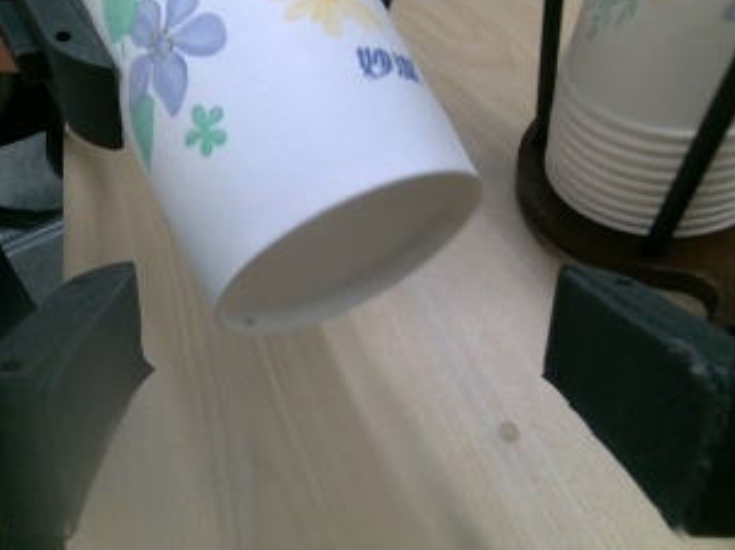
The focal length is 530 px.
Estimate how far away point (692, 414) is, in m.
0.065
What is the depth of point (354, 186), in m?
0.074
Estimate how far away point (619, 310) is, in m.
0.077
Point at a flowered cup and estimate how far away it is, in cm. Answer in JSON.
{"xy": [290, 135], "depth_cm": 7.7}
